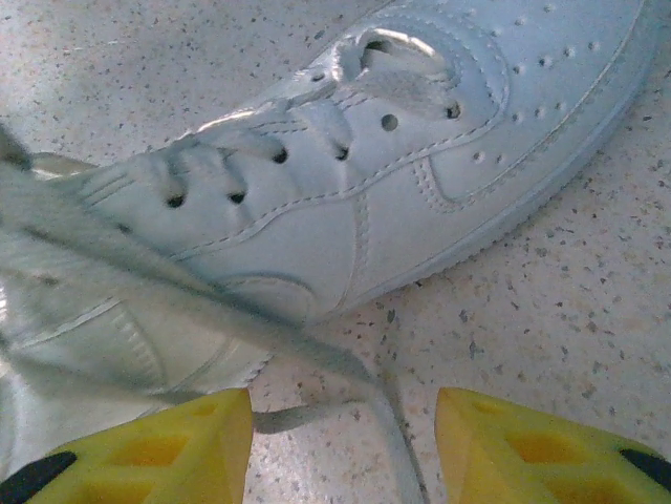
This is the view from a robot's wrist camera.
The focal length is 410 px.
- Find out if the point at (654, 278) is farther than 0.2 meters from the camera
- No
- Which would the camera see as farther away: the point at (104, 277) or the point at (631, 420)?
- The point at (631, 420) lies farther out.
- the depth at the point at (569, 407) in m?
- Somewhere near 0.132 meters.
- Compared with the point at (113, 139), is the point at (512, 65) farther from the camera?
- No
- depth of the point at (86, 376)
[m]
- Roughly 0.085 meters from the viewpoint.
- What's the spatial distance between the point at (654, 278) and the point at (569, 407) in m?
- Estimated: 0.050 meters.
